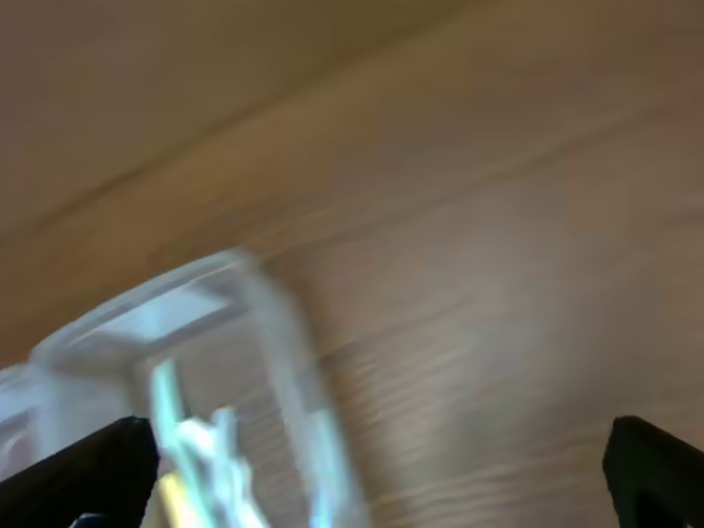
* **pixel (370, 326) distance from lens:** 39.1 centimeters.
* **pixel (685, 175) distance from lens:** 34.0 centimeters.
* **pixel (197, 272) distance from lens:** 34.3 centimeters.
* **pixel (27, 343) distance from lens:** 50.0 centimeters.
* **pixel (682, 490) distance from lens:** 6.9 centimeters.
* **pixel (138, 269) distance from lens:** 47.8 centimeters.
